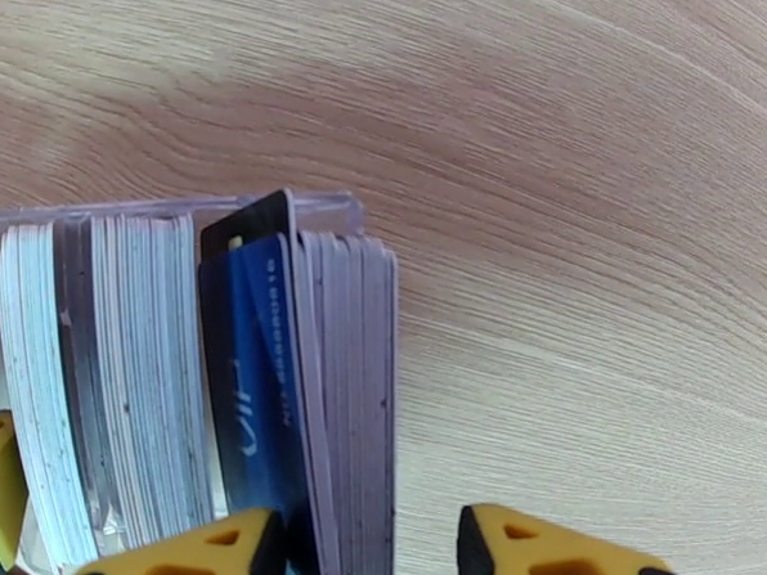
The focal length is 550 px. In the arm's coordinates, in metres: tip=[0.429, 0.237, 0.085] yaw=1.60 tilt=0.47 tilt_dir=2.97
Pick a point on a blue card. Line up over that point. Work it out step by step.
Blue card: pixel (251, 398)
Where the gripper would land: (377, 530)
Error right in the image ≈ -0.021 m
Error up in the image ≈ 0.025 m
Image right, in the arm's axes = (cos(yaw), sin(yaw)) = (cos(1.60), sin(1.60)) = (-0.029, 1.000)
Image up, in the arm's axes = (-sin(yaw), cos(yaw)) = (-1.000, -0.029)
Move = error right × image right + error up × image up = -0.021 × (-0.029, 1.000) + 0.025 × (-1.000, -0.029) = (-0.024, -0.022) m
Target = tip + move = (0.429, 0.237) + (-0.024, -0.022) = (0.405, 0.215) m
Length of the move = √((-0.024)² + (-0.022)²) = 0.033 m
Lined up to begin with (within 0.02 m)? 0.033 ≥ 0.02, so no
